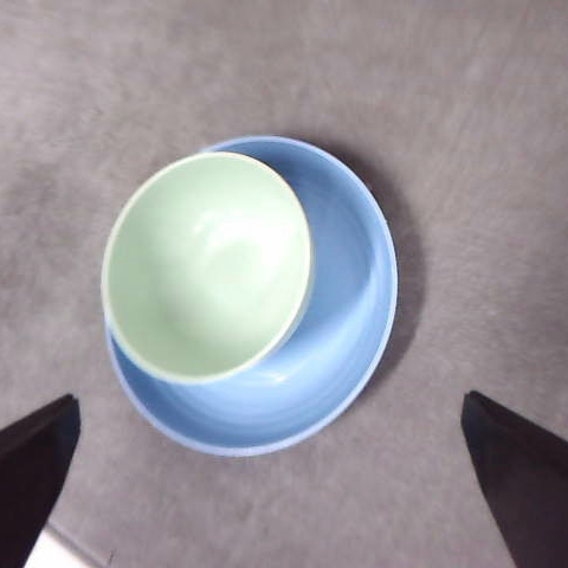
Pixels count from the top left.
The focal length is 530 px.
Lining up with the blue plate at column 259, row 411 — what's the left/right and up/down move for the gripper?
left: 0.3 inches / down: 4.7 inches

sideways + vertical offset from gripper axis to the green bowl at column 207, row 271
left: 1.7 inches / down: 2.0 inches

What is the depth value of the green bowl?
14.1 inches

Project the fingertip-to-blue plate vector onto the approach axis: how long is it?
6.8 inches

